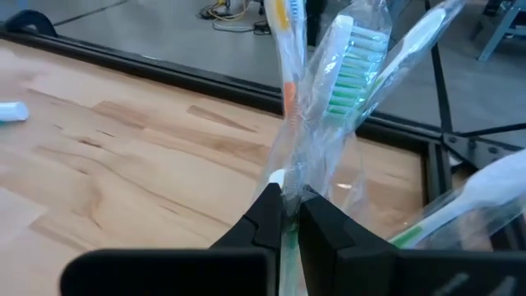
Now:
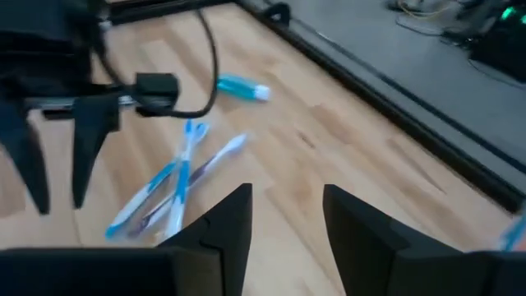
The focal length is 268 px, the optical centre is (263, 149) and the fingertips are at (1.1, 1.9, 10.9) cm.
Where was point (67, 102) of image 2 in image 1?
out of view
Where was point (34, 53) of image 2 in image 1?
out of view
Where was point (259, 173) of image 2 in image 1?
[20, 208]
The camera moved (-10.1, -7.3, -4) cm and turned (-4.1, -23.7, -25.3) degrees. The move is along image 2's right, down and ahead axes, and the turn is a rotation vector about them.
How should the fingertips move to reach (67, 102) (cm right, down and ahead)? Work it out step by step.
Match in image 1: out of view, so can't triangulate
Estimated depth ≈ 20.1 cm
Right of the camera = (x − centre x) × depth ÷ focal length = (67 − 263) × 20.1 ÷ 268 = -14.7 cm
Down from the camera = (y − centre y) × depth ÷ focal length = (102 − 149) × 20.1 ÷ 268 = -3.5 cm
From the fingertips = (right, down, depth) − fingertips = (-14.7, -3.5, 20.1) − (1.1, 1.9, 10.9) = (-15.8, -5.4, 9.2) cm
Between the fingers? no
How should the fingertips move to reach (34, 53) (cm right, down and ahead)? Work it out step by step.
Match in image 1: out of view, so can't triangulate
Estimated depth ≈ 17.9 cm
Right of the camera = (x − centre x) × depth ÷ focal length = (34 − 263) × 17.9 ÷ 268 = -15.3 cm
Down from the camera = (y − centre y) × depth ÷ focal length = (53 − 149) × 17.9 ÷ 268 = -6.4 cm
From the fingertips = (right, down, depth) − fingertips = (-15.3, -6.4, 17.9) − (1.1, 1.9, 10.9) = (-16.4, -8.3, 7.0) cm
Between the fingers? no
